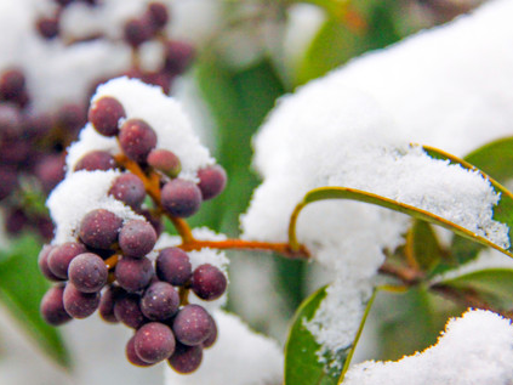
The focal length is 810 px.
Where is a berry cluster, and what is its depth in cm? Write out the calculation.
Position in the image: (131, 254)
Edges: (114, 98), (148, 363)
Size in the image = √((148 - 114)² + (363 - 98)²) = 267 px
True size ≈ 4.9 cm
Distance from the camera = focal length · true size / size in the image = 810 · 4.9 / 267 = 14.9 cm
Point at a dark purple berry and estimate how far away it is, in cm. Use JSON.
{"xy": [137, 140], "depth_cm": 15.4}
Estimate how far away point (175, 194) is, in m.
0.152
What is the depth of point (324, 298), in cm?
16.3
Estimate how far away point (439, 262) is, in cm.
18.1
